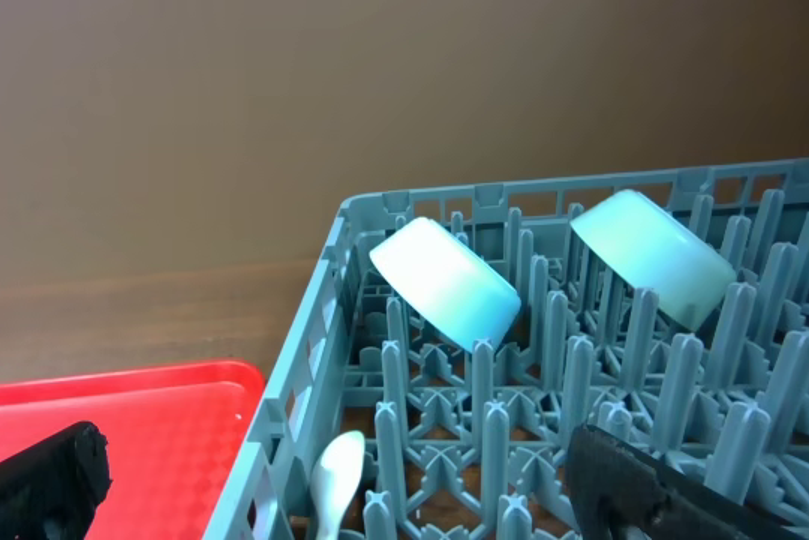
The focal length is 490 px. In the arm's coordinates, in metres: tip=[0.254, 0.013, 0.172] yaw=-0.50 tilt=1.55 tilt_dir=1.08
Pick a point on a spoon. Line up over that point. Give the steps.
Spoon: at (339, 473)
Where the gripper would land: below the picture
Gap right in the picture ≈ -0.017 m
Gap up in the picture ≈ 0.117 m
Picture right, in the arm's axes = (cos(yaw), sin(yaw)) = (cos(-0.50), sin(-0.50)) = (0.878, -0.479)
Picture up, in the arm's axes = (-sin(yaw), cos(yaw)) = (0.479, 0.878)
Move = gap right × picture right + gap up × picture up = -0.017 × (0.878, -0.479) + 0.117 × (0.479, 0.878) = (0.041, 0.111) m
Goal = tip + move = (0.254, 0.013) + (0.041, 0.111) = (0.295, 0.124) m
Length of the move = √(0.041² + 0.111²) = 0.118 m
Lined up already (within 0.02 m)? 0.118 ≥ 0.02, so no
